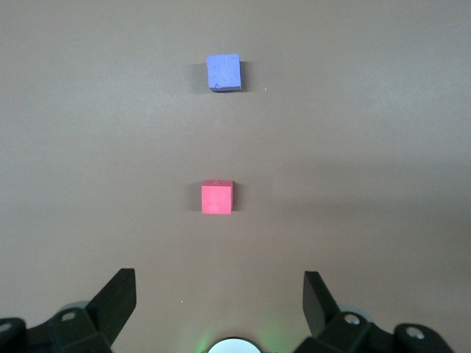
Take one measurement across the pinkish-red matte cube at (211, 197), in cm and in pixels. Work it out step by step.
True size ~ 6.5 cm
Endpoints: (201, 197), (232, 197)
Size in pixels = 232 - 201 = 31 px
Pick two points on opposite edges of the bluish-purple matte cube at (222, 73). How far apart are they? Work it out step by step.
True size ~ 6.2 cm
Endpoints: (207, 74), (240, 72)
Size in pixels = sqrt((240 - 207)**2 + (74 - 72)**2) = 33 px
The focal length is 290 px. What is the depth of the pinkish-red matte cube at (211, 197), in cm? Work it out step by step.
Distance = focal length * true size / size in pixels = 290 * 6.5 / 31 = 60.8 cm
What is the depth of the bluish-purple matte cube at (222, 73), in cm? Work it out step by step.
Distance = focal length * true size / size in pixels = 290 * 6.2 / 33 = 54.5 cm
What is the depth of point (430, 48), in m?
0.569
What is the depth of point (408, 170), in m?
0.615
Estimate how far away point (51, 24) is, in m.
0.583
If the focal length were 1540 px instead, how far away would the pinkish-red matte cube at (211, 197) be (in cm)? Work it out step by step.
Distance = focal length * true size / size in pixels = 1540 * 6.5 / 31 = 322.9 cm
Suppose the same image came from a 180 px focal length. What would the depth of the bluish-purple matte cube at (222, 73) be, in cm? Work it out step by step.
Distance = focal length * true size / size in pixels = 180 * 6.2 / 33 = 33.8 cm
